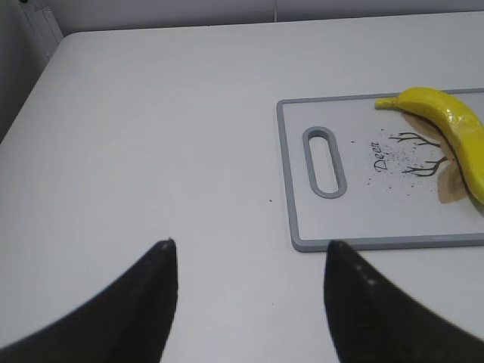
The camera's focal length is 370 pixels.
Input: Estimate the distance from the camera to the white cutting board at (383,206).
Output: About 40.0 cm from the camera.
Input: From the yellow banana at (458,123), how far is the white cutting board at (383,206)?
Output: About 13.9 cm apart.
